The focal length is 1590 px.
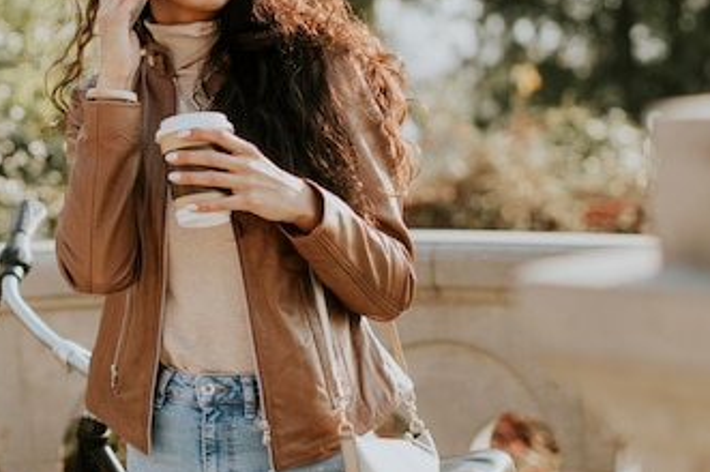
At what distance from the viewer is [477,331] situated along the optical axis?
414 cm

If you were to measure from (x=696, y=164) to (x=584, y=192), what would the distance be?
6846mm

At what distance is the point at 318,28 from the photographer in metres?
2.86

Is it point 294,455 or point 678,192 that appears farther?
point 294,455

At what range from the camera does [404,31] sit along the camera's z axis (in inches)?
743

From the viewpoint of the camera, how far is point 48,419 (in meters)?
4.20

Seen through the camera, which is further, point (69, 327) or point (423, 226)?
point (423, 226)

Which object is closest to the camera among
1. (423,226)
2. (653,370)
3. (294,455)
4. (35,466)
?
(653,370)

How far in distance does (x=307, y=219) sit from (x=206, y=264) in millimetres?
225

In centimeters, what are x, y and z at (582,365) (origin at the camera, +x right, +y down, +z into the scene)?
(18, 10, 127)

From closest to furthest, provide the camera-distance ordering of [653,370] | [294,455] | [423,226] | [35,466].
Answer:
[653,370] < [294,455] < [35,466] < [423,226]

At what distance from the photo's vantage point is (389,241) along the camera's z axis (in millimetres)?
2618

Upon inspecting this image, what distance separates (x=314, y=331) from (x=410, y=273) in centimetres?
19

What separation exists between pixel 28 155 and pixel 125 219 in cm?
381

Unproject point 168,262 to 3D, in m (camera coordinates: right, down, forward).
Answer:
(-0.31, 0.04, 2.63)

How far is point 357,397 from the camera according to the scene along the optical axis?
2.65 meters

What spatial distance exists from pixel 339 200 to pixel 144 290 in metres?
0.36

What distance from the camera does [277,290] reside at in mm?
2565

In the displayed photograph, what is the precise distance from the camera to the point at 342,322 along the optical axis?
2.69 metres

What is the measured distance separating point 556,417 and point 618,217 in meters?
3.70

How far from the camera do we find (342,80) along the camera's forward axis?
2.77 metres

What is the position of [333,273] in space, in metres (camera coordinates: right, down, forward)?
(-0.03, 0.06, 2.55)
